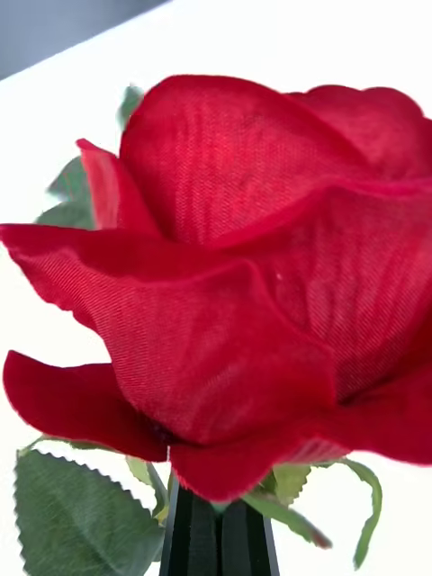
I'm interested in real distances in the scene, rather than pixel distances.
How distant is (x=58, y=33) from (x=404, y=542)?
43.1 centimetres

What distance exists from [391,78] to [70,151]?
227 mm

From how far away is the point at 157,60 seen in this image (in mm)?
249

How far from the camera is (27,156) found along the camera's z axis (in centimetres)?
26.3

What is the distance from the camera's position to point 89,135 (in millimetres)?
256

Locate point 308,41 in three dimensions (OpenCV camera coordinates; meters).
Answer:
(0.065, -0.167, 0.236)

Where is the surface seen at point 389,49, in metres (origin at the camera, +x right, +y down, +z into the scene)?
(0.117, -0.158, 0.230)

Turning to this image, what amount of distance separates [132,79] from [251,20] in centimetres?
9.2

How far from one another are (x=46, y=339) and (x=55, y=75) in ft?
0.645

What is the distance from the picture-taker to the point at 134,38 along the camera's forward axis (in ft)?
0.823

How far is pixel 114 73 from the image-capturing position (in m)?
0.253

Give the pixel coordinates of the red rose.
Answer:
[262,269]

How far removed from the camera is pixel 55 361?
26.4 cm

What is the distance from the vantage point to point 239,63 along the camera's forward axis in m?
0.242

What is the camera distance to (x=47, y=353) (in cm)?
26.5
